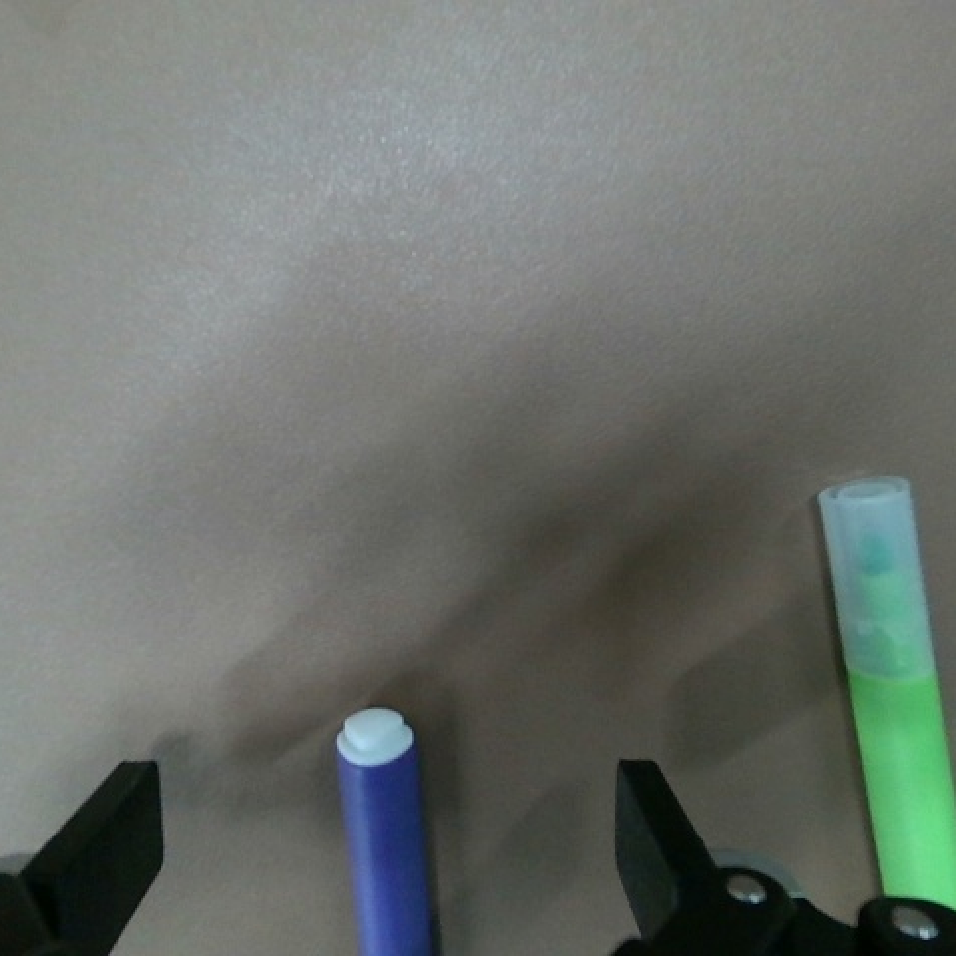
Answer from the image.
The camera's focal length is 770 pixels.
In the camera image, which side of the gripper is the green pen at (901,739) on: left or right? right
In which vertical direction, as seen in the image, should the gripper move to get closer to the purple pen at (387,857)? down
In the photo, is the green pen at (901,739) right or left of the purple pen at (387,857)? right
